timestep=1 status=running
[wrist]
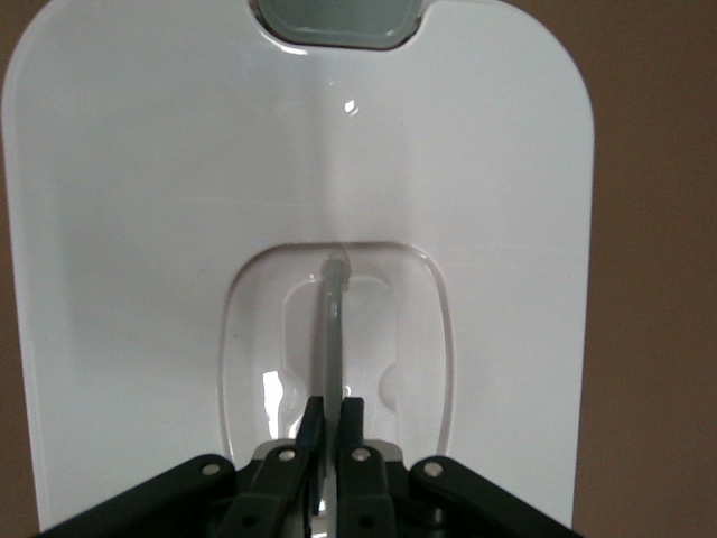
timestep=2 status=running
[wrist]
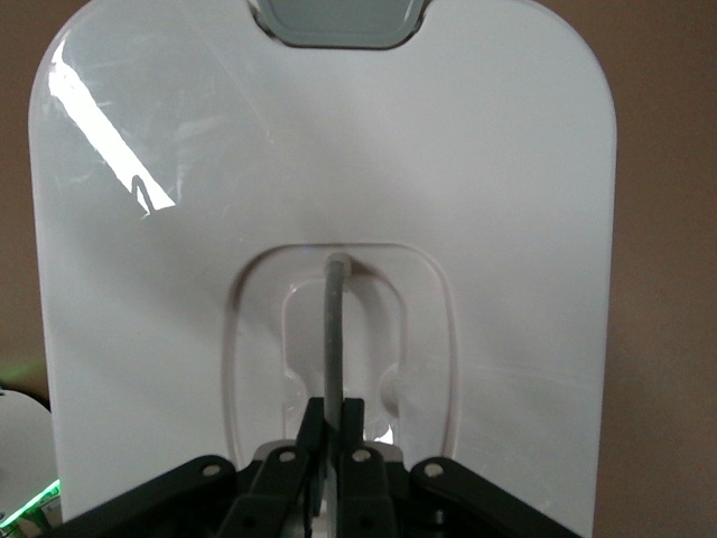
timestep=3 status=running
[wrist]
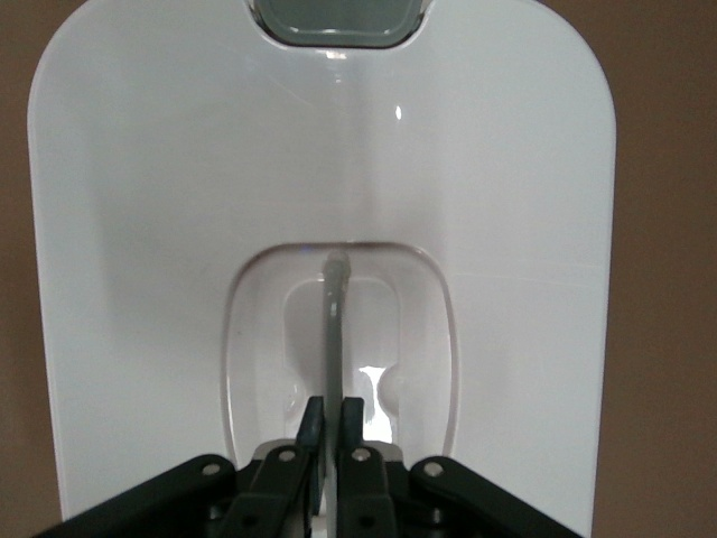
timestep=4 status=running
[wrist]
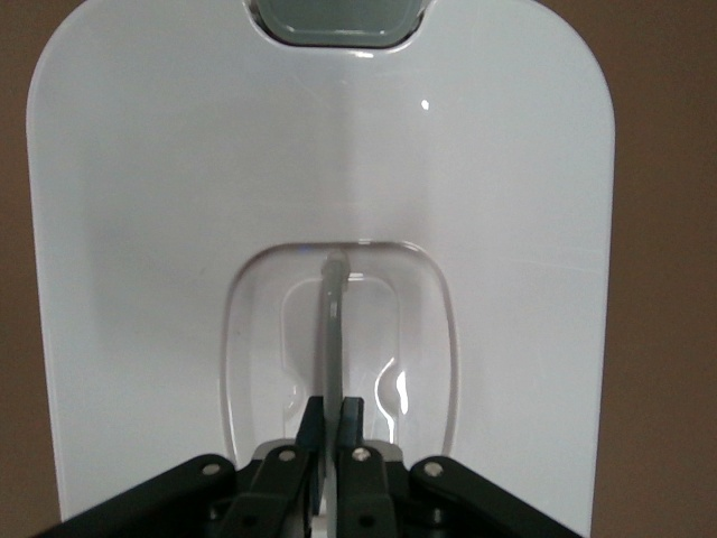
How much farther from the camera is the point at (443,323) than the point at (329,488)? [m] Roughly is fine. Depth difference is 0.04 meters.
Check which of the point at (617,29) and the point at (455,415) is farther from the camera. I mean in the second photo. The point at (617,29) lies farther out.
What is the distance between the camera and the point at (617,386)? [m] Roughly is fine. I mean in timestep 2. Close to 0.39 meters.
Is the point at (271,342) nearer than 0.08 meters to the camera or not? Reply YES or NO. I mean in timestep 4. NO
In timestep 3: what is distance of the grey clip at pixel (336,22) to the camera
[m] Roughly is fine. Roughly 0.16 meters from the viewpoint.
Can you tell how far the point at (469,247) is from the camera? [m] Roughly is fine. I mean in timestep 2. Depth: 0.17 meters.
